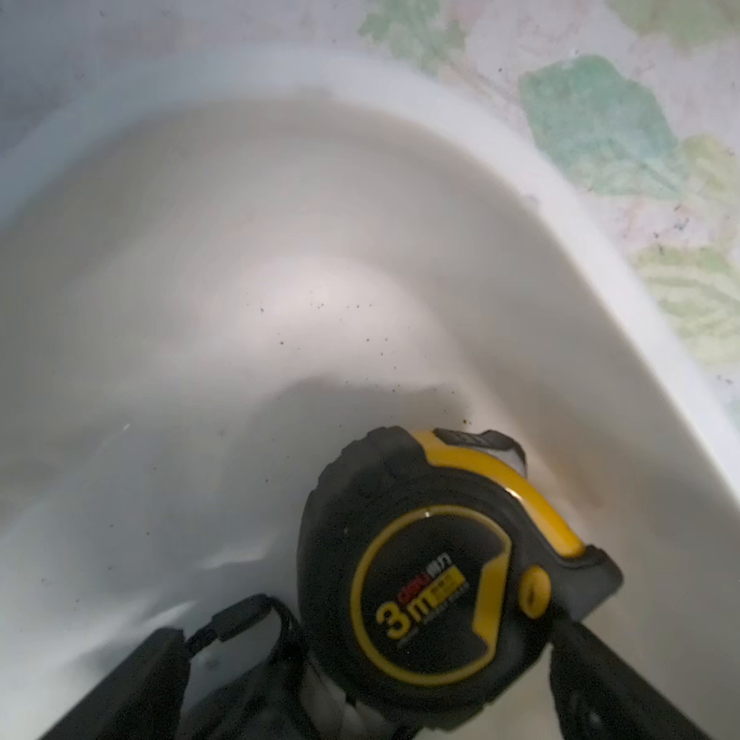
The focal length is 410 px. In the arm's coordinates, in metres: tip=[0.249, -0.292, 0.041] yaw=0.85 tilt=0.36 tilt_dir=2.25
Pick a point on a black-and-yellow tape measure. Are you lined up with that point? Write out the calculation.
Black-and-yellow tape measure: at (447, 569)
Spot straight below the gripper: (365, 631)
Error right in the picture: about 0.017 m
Error up in the picture: about 0.017 m
Picture right, in the arm's axes = (cos(yaw), sin(yaw)) = (cos(0.85), sin(0.85)) = (0.660, 0.751)
Picture up, in the arm's axes = (-sin(yaw), cos(yaw)) = (-0.751, 0.660)
Move = error right * picture right + error up * picture up = 0.017 * (0.660, 0.751) + 0.017 * (-0.751, 0.660) = (-0.002, 0.024) m
Target = tip + move = (0.249, -0.292) + (-0.002, 0.024) = (0.247, -0.268) m
Length of the move = sqrt((-0.002)^2 + 0.024^2) = 0.024 m
Lined up (within 0.02 m)? 0.024 >= 0.02, so no
